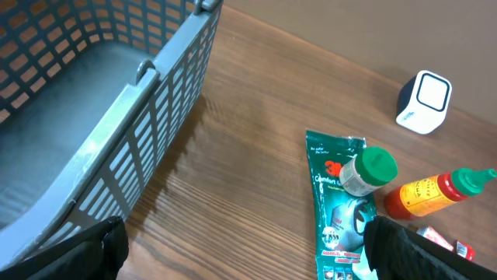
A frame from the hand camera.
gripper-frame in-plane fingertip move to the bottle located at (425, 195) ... right: 287 mm, down: 188 mm
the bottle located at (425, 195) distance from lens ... 408 mm
